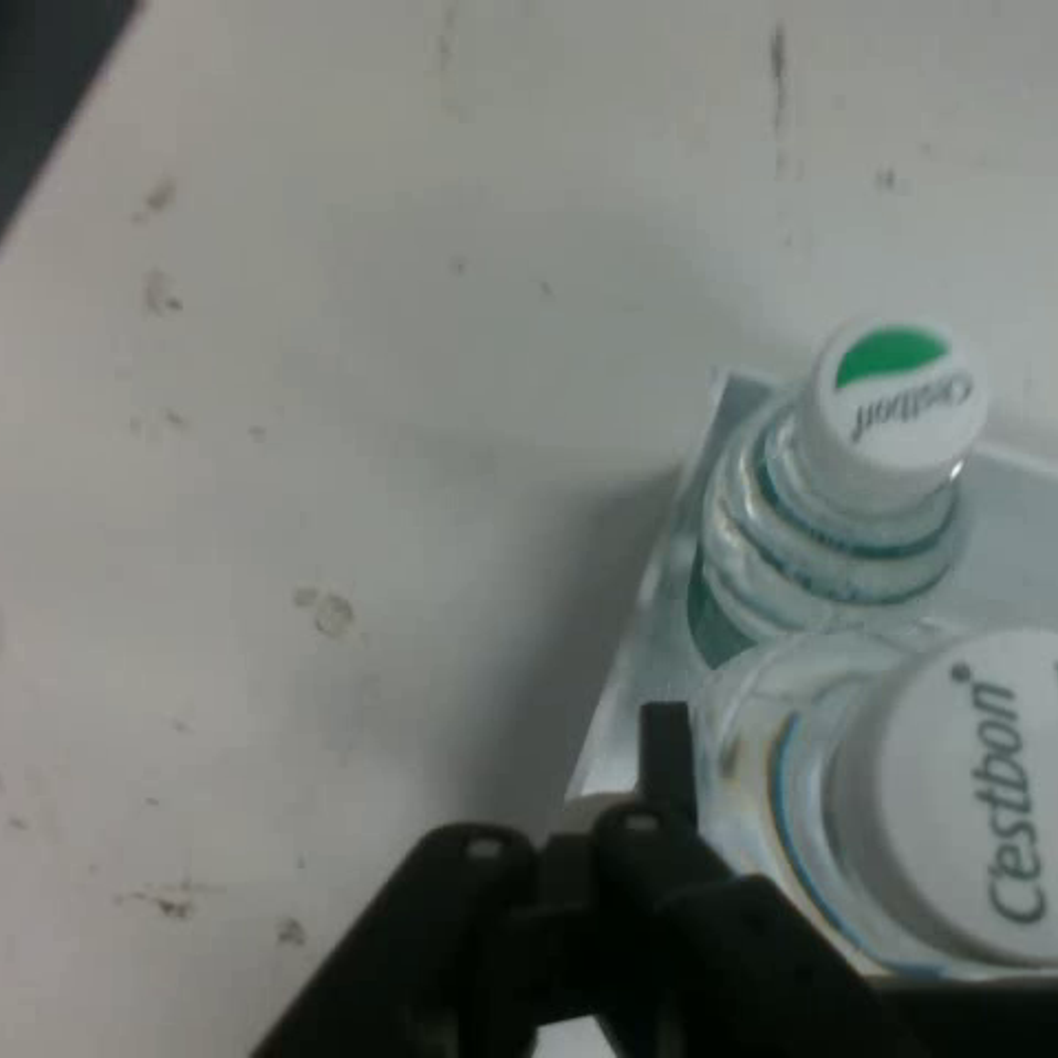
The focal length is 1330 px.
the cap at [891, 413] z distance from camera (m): 0.24
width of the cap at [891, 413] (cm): 3
